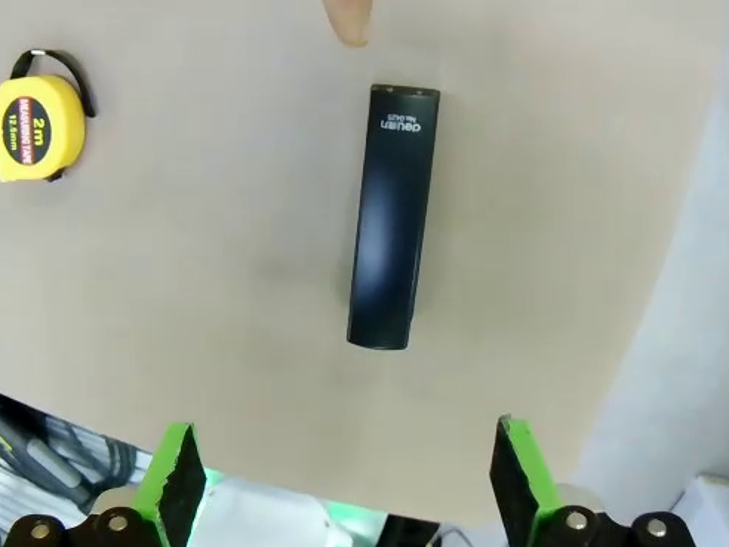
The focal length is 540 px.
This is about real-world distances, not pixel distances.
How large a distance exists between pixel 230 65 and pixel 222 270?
4.32 inches

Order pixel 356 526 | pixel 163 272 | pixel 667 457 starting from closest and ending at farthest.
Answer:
pixel 163 272 → pixel 356 526 → pixel 667 457

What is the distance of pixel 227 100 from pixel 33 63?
4.98 inches

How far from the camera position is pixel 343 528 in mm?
521

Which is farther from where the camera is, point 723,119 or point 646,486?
point 646,486

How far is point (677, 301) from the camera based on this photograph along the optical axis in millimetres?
1221

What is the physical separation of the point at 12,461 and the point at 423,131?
0.664 meters

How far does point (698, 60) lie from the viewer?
221mm

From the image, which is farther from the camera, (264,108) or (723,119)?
(723,119)

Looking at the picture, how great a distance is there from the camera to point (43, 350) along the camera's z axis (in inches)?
12.81

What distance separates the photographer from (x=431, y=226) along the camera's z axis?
0.268 meters

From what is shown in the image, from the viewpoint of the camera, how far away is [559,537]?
0.087 metres

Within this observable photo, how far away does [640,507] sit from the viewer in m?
1.463

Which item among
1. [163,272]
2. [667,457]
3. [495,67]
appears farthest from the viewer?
[667,457]

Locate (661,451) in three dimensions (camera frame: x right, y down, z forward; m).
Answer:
(0.890, 0.529, 1.381)

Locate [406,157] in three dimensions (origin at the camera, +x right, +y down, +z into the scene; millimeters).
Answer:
(17, -47, 216)

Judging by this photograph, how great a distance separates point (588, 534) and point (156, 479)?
0.294ft

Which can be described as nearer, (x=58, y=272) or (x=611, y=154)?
(x=611, y=154)

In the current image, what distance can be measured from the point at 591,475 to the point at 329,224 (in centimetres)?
149.1

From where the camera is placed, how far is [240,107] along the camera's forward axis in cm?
25.4

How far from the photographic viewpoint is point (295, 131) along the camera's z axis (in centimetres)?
25.7

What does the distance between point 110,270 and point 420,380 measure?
19.3 cm

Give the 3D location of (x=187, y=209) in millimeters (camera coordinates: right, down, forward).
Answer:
(-95, -34, 277)
